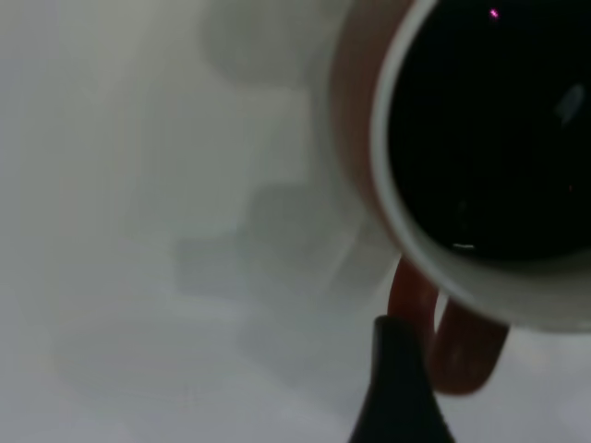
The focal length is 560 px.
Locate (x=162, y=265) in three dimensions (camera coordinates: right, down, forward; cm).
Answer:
(-5.5, 1.5, 22.6)

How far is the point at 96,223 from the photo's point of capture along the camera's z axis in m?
0.223

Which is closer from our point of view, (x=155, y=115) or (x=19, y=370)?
(x=155, y=115)

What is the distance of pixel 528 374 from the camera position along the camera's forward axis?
0.230 metres

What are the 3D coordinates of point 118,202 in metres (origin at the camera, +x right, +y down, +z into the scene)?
(-0.071, -0.010, 0.219)

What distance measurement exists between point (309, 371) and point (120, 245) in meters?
0.093

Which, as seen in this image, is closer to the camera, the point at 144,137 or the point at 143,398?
the point at 144,137

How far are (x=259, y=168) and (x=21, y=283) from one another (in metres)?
0.110

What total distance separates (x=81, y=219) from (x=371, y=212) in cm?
11.3

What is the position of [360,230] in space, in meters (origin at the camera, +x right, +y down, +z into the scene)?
(0.023, 0.001, 0.217)

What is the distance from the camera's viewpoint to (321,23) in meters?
0.196

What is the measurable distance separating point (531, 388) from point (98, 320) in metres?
0.179

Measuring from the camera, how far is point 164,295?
0.230 meters

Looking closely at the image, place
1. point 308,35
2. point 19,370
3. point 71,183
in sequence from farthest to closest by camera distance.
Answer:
point 19,370 > point 71,183 > point 308,35

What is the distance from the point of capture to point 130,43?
0.202 meters

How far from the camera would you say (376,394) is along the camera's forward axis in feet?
0.320

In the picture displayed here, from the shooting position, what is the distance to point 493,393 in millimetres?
234

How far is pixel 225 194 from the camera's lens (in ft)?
0.708

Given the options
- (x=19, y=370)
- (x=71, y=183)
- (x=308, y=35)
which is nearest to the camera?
(x=308, y=35)

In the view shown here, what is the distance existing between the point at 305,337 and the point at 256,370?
26mm

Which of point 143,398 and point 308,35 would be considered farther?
point 143,398

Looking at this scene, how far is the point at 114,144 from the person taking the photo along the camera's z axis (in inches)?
8.38

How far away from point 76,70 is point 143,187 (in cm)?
4.8
